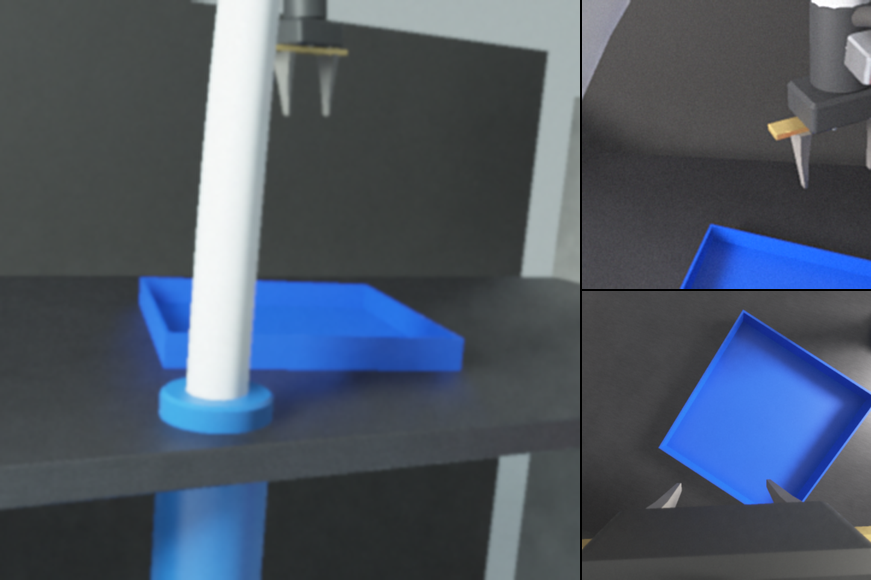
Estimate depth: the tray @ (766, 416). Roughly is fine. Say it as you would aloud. thirty-nine centimetres
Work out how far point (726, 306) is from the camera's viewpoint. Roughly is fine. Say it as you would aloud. thirty-eight centimetres
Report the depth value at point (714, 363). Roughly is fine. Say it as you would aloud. thirty-seven centimetres
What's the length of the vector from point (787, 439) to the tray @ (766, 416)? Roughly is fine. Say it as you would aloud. seven centimetres
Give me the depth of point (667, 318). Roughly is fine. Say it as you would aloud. thirty-nine centimetres
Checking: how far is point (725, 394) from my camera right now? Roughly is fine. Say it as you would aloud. thirty-nine centimetres
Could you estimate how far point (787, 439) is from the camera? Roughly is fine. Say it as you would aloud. thirty-nine centimetres
